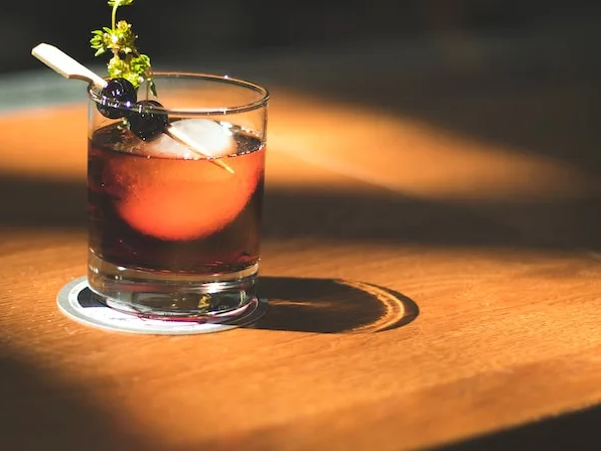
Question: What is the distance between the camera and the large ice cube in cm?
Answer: around 82.7 centimetres

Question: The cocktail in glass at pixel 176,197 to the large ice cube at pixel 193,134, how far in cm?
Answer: around 3.0 centimetres

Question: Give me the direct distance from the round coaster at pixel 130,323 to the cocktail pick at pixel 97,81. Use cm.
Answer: around 11.2 centimetres

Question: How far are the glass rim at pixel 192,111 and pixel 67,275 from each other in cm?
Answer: around 13.1 centimetres

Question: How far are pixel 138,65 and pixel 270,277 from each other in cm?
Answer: around 13.9 centimetres

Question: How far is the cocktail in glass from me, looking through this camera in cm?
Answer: around 83.5 centimetres

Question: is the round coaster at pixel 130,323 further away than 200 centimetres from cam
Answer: nope

